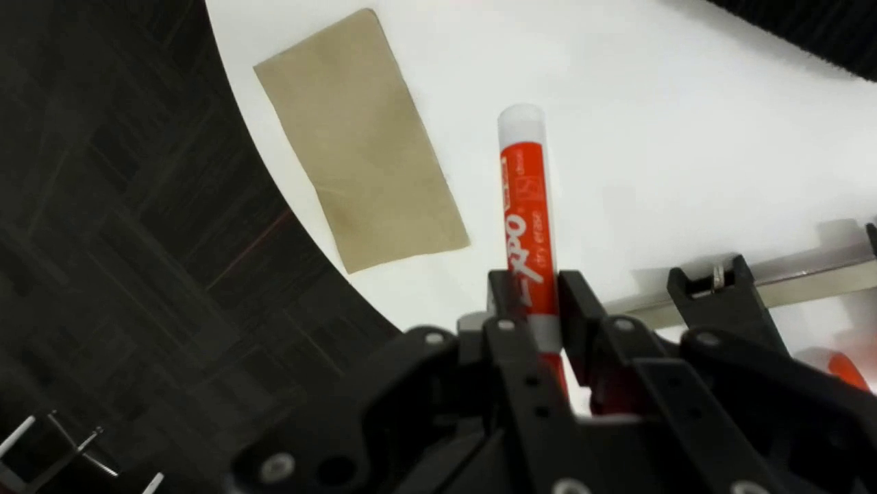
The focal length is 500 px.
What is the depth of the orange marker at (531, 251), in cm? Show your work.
Physical size ≈ 1.5 cm
Endpoints: (506, 254), (553, 250)
Size in the image = √((553 - 506)² + (254 - 250)²) = 47 px
Depth = focal length · physical size / size in the image = 500 · 1.5 / 47 = 16.0 cm
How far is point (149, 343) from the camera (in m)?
1.902
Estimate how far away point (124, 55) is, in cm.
128.2
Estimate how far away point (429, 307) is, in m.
0.383
